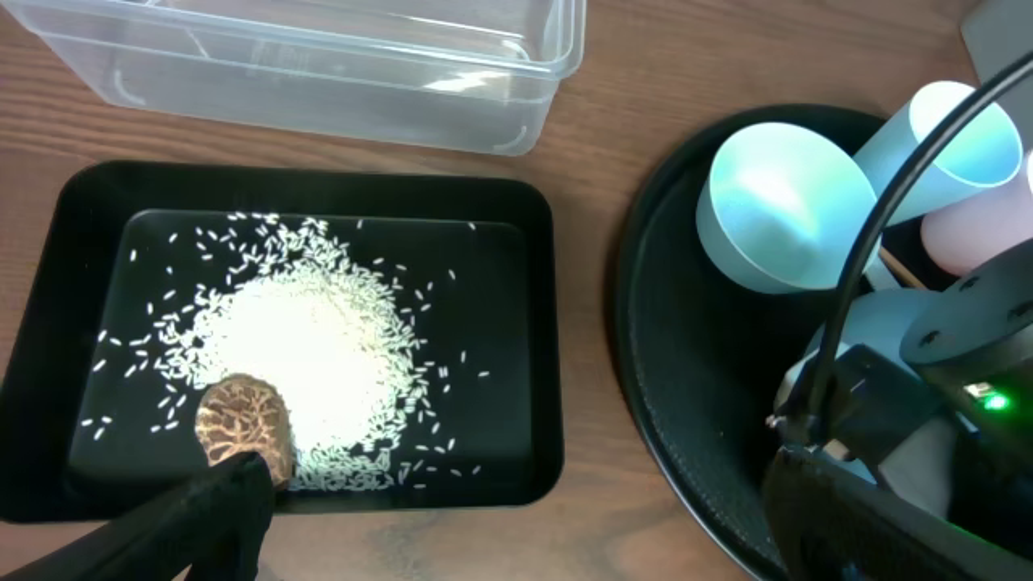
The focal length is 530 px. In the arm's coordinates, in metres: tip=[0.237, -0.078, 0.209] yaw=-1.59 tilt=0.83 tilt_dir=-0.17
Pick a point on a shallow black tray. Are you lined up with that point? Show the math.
Shallow black tray: pixel (73, 478)
Spot straight below the gripper: (454, 482)
Error right in the image ≈ -0.198 m
Error up in the image ≈ -0.001 m
Image right, in the arm's axes = (cos(yaw), sin(yaw)) = (cos(-1.59), sin(-1.59)) = (-0.019, -1.000)
Image up, in the arm's axes = (-sin(yaw), cos(yaw)) = (1.000, -0.019)
Move = error right × image right + error up × image up = -0.198 × (-0.019, -1.000) + (-0.001) × (1.000, -0.019) = (0.003, 0.198) m
New position = tip + move = (0.237, -0.078) + (0.003, 0.198) = (0.240, 0.120) m
Length of the move = √(0.003² + 0.198²) = 0.198 m
Lined up (within 0.02 m)? 0.198 ≥ 0.02, so no
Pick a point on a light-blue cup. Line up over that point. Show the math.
Light-blue cup: pixel (786, 200)
Spot straight below the gripper: (454, 482)
Error right in the image ≈ 0.228 m
Error up in the image ≈ 0.194 m
Image right, in the arm's axes = (cos(yaw), sin(yaw)) = (cos(-1.59), sin(-1.59)) = (-0.019, -1.000)
Image up, in the arm's axes = (-sin(yaw), cos(yaw)) = (1.000, -0.019)
Move = error right × image right + error up × image up = 0.228 × (-0.019, -1.000) + 0.194 × (1.000, -0.019) = (0.190, -0.232) m
New position = tip + move = (0.237, -0.078) + (0.190, -0.232) = (0.427, -0.310) m
Length of the move = √(0.190² + (-0.232)²) = 0.300 m
Lined up to begin with (within 0.02 m)? 0.300 ≥ 0.02, so no
